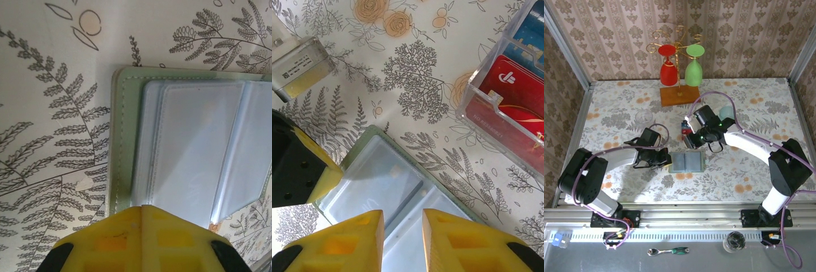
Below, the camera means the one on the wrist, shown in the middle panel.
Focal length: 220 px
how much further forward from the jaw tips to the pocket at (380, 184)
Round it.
9cm from the fingertips.
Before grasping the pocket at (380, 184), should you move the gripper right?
nope
